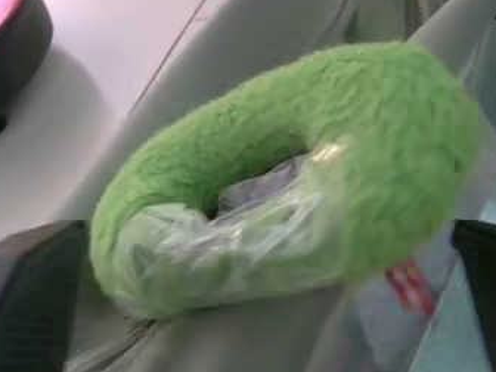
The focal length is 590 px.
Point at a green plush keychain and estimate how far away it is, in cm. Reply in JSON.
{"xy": [387, 126], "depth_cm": 7.8}
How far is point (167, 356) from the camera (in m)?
0.09
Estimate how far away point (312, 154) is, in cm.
8.5
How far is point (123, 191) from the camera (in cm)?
10.1
